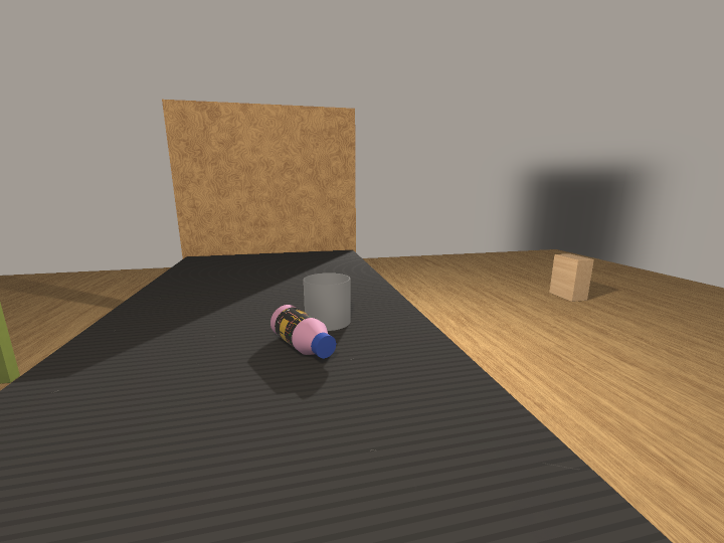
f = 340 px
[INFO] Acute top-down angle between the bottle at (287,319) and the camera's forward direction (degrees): 38
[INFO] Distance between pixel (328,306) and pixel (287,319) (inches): 3.1
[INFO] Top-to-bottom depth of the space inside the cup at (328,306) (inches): 2.9
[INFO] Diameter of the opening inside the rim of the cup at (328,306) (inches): 2.9
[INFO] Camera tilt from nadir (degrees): 76
